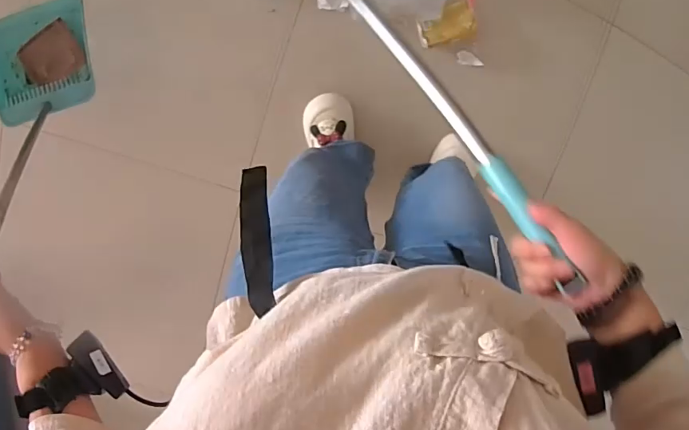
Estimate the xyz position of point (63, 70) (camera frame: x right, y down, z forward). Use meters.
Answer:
(-0.639, -0.332, 0.949)

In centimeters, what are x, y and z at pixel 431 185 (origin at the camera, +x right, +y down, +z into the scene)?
(13.2, -4.4, 74.0)

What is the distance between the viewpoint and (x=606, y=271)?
1.186 ft

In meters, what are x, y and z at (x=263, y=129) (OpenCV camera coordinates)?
(-0.197, -0.208, 1.170)

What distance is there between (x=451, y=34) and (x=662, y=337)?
0.87m

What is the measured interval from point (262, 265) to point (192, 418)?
246 millimetres

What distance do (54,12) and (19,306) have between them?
2.432 ft

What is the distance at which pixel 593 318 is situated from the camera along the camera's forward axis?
373 millimetres

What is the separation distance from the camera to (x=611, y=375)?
1.121ft

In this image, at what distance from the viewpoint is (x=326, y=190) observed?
2.322 ft

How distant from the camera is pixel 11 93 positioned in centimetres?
89.0

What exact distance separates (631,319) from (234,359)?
1.044 feet

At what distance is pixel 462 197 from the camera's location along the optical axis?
67.1 cm

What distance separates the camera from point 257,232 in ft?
1.58

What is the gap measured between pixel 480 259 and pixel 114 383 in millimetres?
421

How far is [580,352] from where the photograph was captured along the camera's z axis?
354mm

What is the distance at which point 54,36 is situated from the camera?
2.915ft
